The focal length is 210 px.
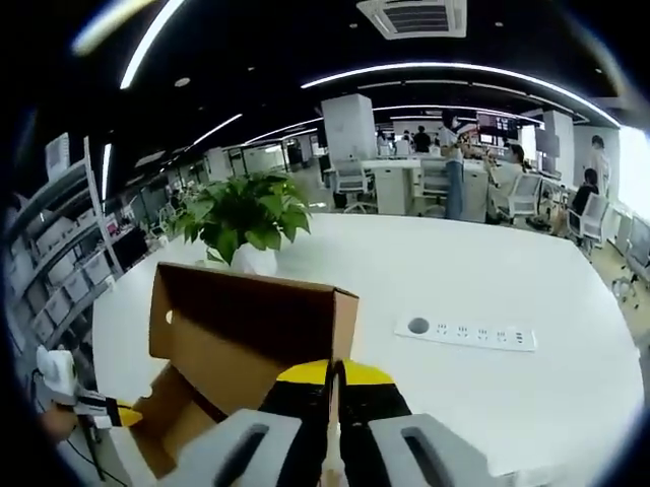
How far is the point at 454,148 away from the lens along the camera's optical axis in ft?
6.151

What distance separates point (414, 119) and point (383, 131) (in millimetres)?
1000

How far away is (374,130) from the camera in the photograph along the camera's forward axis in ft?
15.572

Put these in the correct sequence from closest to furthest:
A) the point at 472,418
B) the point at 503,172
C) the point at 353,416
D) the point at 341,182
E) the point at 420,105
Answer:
the point at 353,416 → the point at 472,418 → the point at 503,172 → the point at 341,182 → the point at 420,105

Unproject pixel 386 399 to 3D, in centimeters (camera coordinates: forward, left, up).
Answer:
(7.0, -2.0, -5.4)

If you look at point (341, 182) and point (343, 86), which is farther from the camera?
point (343, 86)

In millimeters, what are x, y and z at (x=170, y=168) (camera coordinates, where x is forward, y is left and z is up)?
(4339, 4716, 2636)

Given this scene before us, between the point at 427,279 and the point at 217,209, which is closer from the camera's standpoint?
the point at 217,209

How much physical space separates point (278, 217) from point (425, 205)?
2872 mm

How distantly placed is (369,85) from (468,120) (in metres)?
2.819

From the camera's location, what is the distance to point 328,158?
5.044 m

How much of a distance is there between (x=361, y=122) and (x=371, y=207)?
2.701 meters

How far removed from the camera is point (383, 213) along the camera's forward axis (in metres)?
3.078

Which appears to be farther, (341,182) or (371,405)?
(341,182)

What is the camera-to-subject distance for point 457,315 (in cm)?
37.0

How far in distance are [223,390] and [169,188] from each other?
21.876 ft

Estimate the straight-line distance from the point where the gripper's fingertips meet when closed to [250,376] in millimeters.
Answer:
115

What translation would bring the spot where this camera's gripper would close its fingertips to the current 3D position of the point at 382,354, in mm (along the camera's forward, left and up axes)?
(204, -67, -102)

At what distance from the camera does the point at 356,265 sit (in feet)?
1.939

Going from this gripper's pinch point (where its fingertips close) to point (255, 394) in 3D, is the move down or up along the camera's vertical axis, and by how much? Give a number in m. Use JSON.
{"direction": "down", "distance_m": 0.069}

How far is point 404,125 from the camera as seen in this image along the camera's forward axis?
16.063 feet

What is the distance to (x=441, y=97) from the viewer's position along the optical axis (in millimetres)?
3974

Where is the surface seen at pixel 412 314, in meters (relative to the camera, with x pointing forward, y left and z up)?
(0.401, -0.154, -0.106)

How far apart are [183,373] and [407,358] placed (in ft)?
1.133

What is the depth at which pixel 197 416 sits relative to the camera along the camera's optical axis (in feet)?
0.762

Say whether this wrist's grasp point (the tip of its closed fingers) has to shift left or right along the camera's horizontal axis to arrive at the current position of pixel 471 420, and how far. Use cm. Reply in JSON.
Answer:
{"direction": "right", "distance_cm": 17.7}

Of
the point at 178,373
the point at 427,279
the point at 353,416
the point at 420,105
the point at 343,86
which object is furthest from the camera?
the point at 420,105
